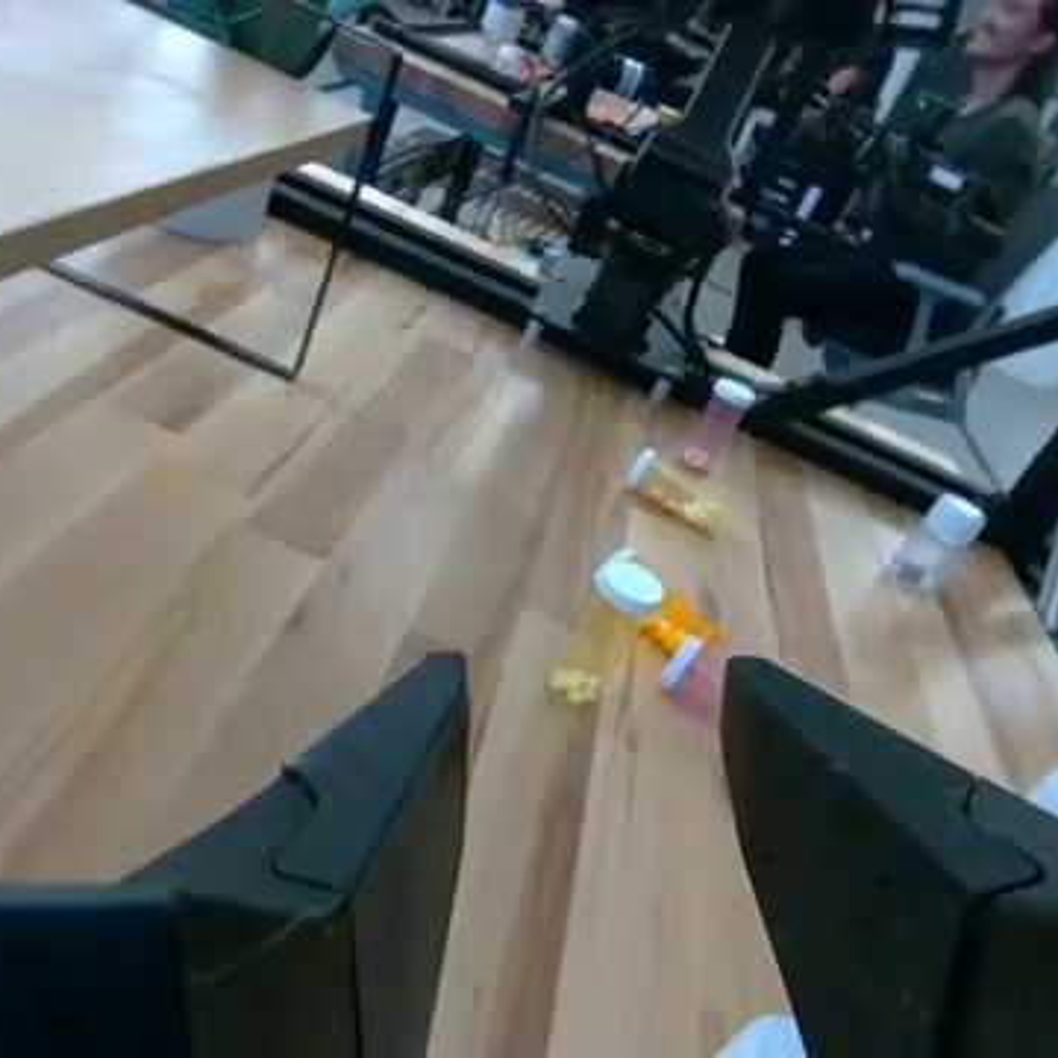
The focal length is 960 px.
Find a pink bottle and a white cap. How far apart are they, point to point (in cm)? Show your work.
Pink bottle: at (733, 395), depth ~ 63.9 cm
White cap: at (953, 518), depth ~ 61.6 cm
Gap across the image ~ 16.2 cm
Depth gap = 63.9 - 61.6 = 2.3 cm
Straight-line distance = sqrt(gap across the image**2 + depth gap**2) = sqrt(16.2**2 + 2.3**2) = 16.4 cm
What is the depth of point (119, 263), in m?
0.56
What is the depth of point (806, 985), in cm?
8.3
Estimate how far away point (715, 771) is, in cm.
39.7
